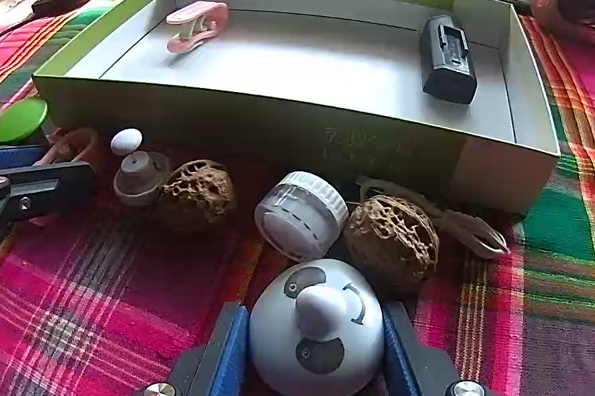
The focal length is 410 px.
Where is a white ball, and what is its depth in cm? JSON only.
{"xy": [316, 319], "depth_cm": 10.5}
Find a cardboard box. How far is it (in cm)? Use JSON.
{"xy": [309, 81], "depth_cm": 20.9}
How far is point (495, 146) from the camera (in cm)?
13.2
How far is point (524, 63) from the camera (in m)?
0.179
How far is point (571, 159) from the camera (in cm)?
17.4
